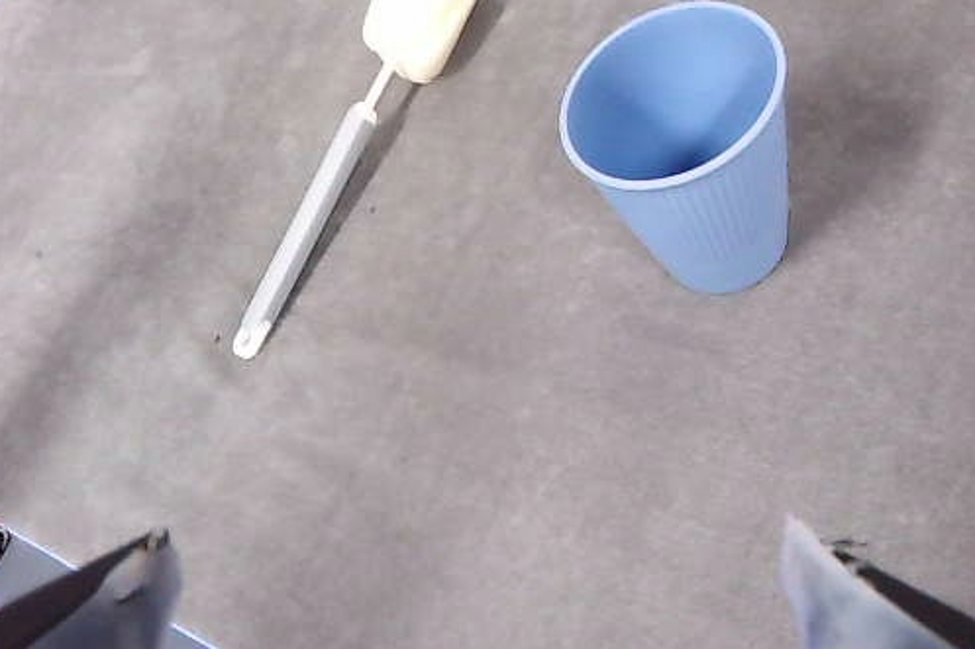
Question: What's the straight-line gap from fingertip to the cup (centimetres)?
Answer: The gap is 29.4 centimeters.

